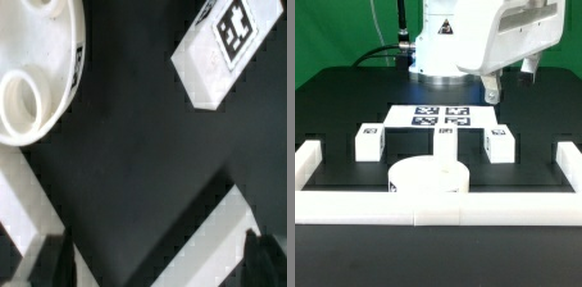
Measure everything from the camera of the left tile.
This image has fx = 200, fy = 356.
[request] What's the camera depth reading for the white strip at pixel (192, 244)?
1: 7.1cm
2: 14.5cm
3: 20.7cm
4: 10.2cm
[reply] 3
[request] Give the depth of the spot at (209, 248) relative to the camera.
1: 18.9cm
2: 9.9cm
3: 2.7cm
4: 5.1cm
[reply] 1
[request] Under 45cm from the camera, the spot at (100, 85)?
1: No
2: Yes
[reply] 2
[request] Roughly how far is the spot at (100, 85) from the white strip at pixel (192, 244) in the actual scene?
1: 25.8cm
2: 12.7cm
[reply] 2
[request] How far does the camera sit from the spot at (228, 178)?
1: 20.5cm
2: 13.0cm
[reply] 1
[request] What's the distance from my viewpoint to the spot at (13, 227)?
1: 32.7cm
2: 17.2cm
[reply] 2
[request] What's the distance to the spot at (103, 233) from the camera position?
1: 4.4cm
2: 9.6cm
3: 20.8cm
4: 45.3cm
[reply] 3
